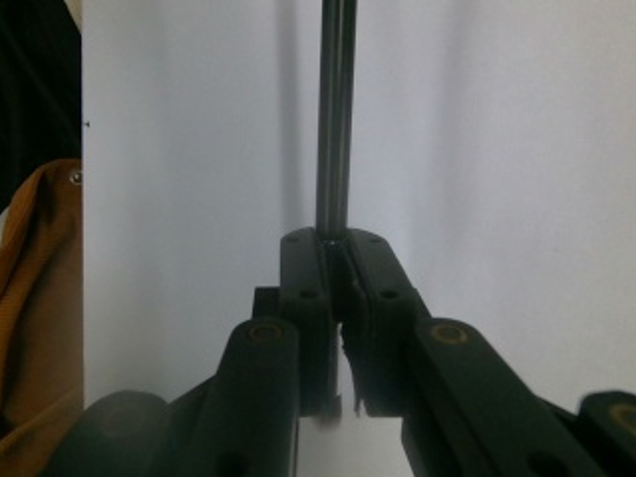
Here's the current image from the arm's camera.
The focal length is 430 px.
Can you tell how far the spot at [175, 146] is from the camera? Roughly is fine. 16 centimeters.
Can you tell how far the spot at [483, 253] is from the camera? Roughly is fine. 16 centimeters.
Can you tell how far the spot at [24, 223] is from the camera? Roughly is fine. 19 centimeters.
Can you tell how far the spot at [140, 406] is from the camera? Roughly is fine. 6 centimeters.
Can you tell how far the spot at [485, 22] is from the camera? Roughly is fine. 16 centimeters.
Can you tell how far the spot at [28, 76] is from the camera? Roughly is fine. 23 centimeters.
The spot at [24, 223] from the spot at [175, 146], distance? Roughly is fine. 9 centimeters.
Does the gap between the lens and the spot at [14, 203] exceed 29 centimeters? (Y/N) N.
